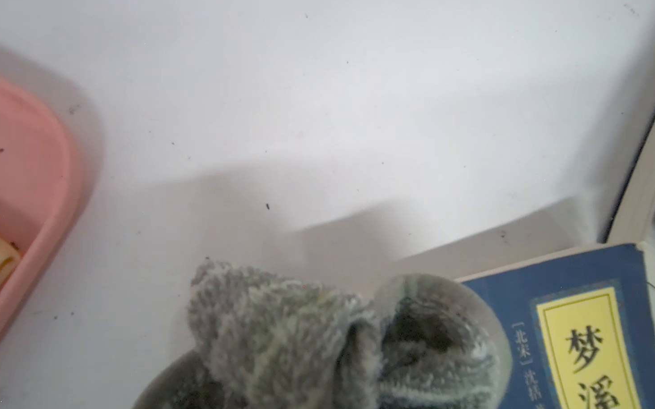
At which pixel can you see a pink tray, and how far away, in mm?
[19, 163], 106 mm

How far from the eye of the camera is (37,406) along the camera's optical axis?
0.304 feet

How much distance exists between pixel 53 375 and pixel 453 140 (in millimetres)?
179

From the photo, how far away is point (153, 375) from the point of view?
101 millimetres

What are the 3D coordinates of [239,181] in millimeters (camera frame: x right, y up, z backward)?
(-37, 8, -122)

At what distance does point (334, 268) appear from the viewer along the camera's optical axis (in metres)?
0.120

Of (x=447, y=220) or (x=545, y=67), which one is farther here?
(x=545, y=67)

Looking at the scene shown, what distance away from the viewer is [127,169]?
0.380 ft

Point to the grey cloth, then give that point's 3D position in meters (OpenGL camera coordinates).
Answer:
(321,372), at (-0.002, -0.035, -0.065)

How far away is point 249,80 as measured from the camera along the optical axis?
13.4 cm

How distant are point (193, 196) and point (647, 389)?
0.190m

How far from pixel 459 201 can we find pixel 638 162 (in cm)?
9.6

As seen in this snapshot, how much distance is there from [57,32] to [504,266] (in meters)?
0.213

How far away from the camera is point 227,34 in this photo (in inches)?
5.43

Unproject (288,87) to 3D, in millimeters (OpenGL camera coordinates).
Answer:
(-18, 49, -136)

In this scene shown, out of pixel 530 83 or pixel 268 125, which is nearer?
pixel 268 125

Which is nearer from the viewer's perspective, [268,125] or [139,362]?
[139,362]

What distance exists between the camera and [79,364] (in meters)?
0.097

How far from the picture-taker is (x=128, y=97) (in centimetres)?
12.3

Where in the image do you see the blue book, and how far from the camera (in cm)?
(577, 372), 11.8 cm
